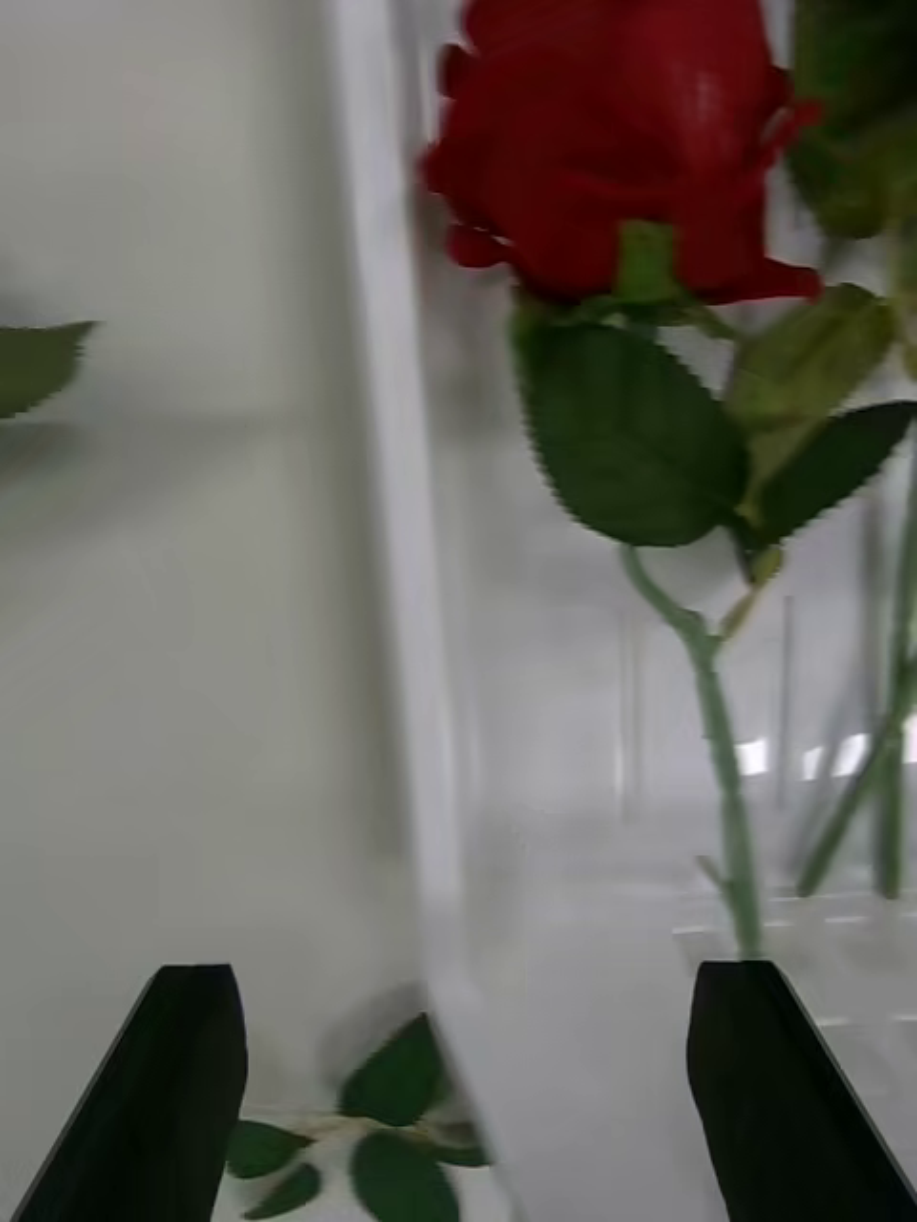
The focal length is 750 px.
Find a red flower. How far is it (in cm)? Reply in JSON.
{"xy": [543, 146], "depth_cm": 15.0}
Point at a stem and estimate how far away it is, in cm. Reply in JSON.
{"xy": [740, 884], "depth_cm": 25.5}
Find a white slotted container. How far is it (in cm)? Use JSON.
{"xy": [562, 795], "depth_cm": 25.7}
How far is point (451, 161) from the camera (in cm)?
17.0
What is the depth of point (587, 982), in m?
0.275
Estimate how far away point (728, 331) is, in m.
0.213
